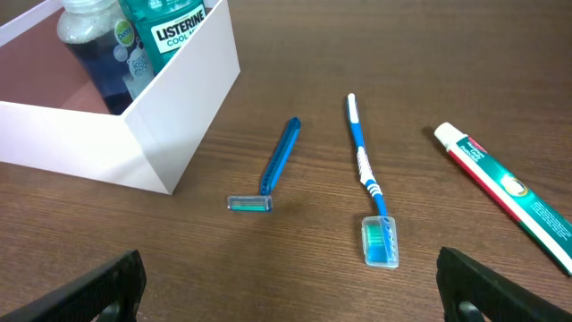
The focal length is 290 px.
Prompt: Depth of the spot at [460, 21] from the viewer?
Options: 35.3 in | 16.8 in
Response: 16.8 in

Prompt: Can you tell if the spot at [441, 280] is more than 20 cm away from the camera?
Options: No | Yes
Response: No

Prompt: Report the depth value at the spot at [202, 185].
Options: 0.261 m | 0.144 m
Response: 0.261 m

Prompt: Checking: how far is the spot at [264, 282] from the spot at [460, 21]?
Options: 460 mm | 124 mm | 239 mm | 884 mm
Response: 460 mm

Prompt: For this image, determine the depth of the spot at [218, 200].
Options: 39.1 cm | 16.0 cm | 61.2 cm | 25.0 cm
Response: 25.0 cm

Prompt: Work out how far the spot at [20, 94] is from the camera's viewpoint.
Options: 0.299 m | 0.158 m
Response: 0.299 m

